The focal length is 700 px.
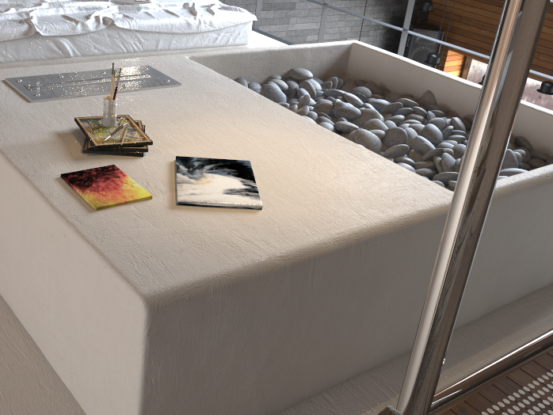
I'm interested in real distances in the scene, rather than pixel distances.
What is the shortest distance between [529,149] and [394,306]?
1.59m

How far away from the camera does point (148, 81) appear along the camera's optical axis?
3.12m

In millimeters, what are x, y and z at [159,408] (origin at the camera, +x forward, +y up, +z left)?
(1842, -525, 306)

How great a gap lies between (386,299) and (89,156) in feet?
3.59

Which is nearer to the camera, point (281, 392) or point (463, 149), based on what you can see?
point (281, 392)

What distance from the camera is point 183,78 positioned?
10.7 ft

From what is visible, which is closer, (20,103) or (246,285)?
(246,285)

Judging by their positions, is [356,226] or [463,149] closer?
[356,226]

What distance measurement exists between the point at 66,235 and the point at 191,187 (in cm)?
44

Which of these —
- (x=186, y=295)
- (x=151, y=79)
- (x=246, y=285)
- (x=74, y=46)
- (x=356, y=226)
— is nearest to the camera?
(x=186, y=295)

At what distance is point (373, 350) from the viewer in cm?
243

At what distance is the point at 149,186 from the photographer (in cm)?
219

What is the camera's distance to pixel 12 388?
214 centimetres

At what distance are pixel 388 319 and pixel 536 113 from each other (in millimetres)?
1682

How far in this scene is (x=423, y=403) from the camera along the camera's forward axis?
51 centimetres

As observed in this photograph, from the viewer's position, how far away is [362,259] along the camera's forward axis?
2155 mm

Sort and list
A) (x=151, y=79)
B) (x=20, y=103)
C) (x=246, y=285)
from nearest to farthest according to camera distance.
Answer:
(x=246, y=285)
(x=20, y=103)
(x=151, y=79)

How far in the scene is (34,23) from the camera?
3613 mm

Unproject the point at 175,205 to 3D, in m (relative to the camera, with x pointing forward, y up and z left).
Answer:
(2.10, 0.01, 0.30)

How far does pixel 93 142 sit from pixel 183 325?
87cm

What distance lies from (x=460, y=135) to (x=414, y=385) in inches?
124

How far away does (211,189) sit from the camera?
220 cm

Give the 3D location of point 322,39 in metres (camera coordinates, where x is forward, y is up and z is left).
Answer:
(6.41, 1.53, -0.42)
